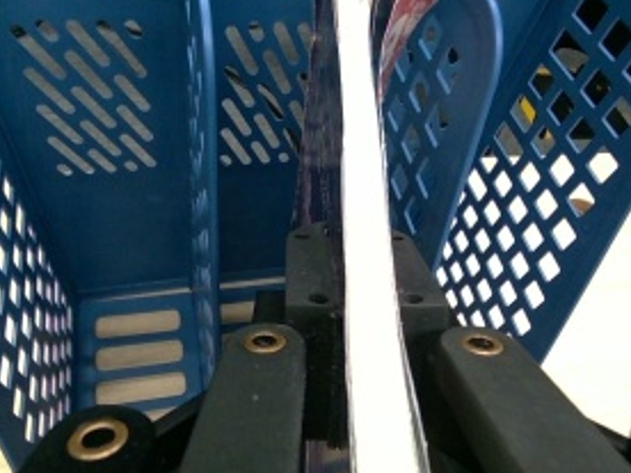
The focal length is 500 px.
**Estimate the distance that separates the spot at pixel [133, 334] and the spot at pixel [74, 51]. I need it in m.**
0.210 m

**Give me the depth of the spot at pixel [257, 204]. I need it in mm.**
311 mm

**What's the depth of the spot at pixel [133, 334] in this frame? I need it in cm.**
34.8 cm

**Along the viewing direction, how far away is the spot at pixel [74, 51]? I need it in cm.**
19.9 cm

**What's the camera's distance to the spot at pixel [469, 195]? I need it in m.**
0.305 m

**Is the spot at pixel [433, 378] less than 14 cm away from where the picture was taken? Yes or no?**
Yes

